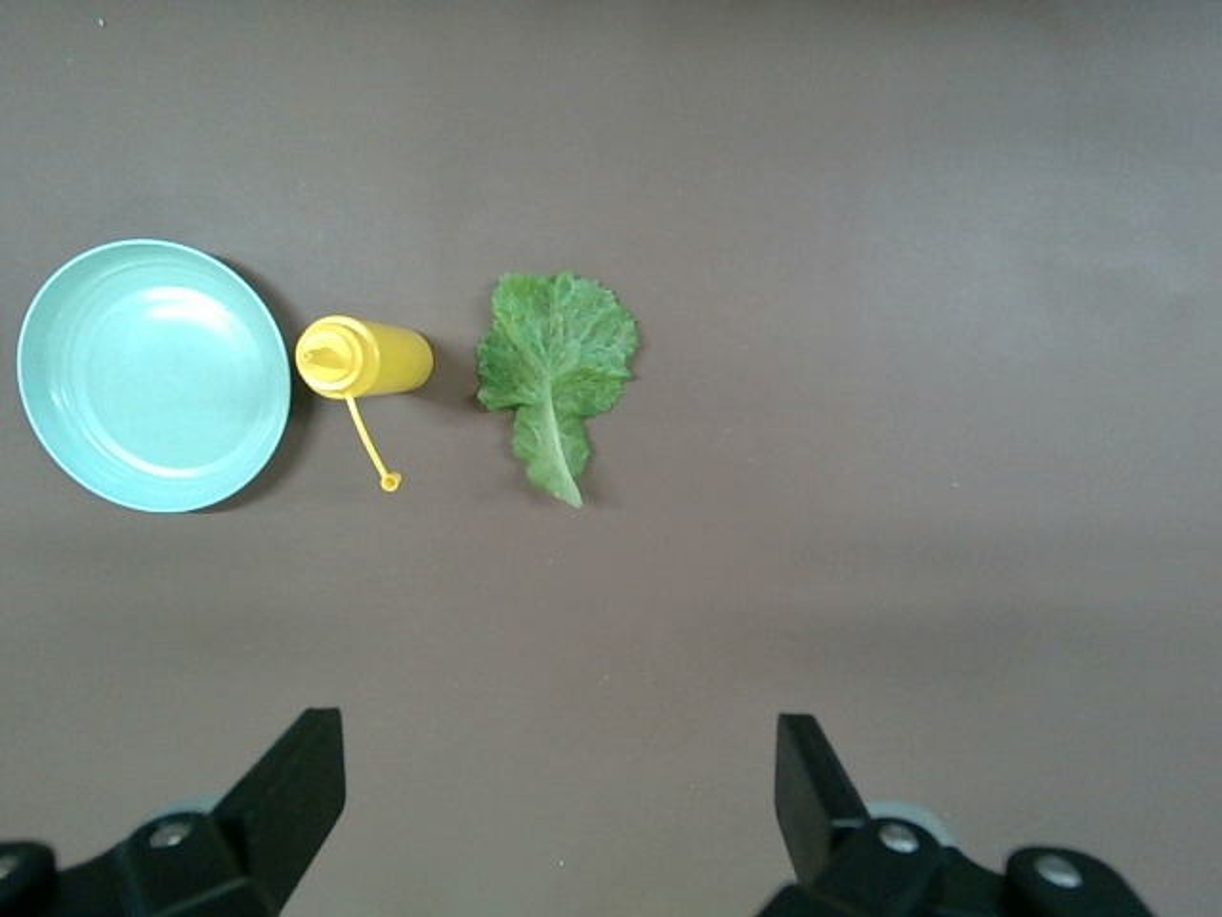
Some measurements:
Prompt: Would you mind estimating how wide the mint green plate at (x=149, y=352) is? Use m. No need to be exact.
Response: Probably around 0.20 m.

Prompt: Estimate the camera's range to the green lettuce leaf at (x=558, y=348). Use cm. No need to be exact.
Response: Estimated at 54 cm.

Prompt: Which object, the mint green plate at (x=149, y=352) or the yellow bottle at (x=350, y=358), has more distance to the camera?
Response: The mint green plate is the more distant one.

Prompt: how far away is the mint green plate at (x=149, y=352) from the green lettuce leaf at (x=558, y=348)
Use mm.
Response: Straight line: 310 mm.

